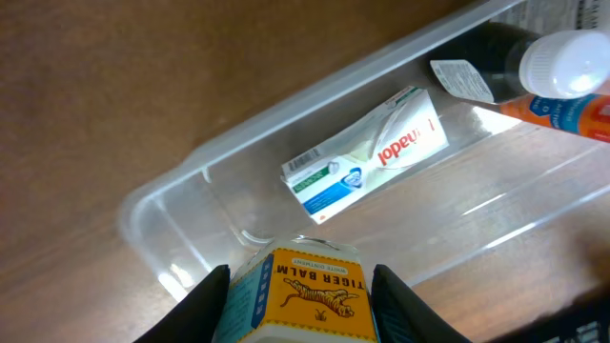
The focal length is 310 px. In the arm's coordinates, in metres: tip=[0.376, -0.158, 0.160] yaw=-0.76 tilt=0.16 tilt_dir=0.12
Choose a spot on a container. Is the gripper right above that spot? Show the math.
Container: at (494, 187)
Going straight down, the gripper lands at: (284, 145)
Offset right in the image ~ 0.198 m
Offset up in the image ~ -0.045 m
Image right, in the arm's axes = (cos(yaw), sin(yaw)) = (cos(-0.76), sin(-0.76)) = (0.725, -0.689)
Image up, in the arm's axes = (-sin(yaw), cos(yaw)) = (0.689, 0.725)
Move = offset right * image right + offset up * image up = 0.198 * (0.725, -0.689) + (-0.045) * (0.689, 0.725) = (0.113, -0.169) m
Goal = tip + move = (0.376, -0.158) + (0.113, -0.169) = (0.489, -0.327) m
Length of the move = sqrt(0.113**2 + (-0.169)**2) = 0.203 m
Lined up (within 0.02 m)? 0.203 >= 0.02, so no
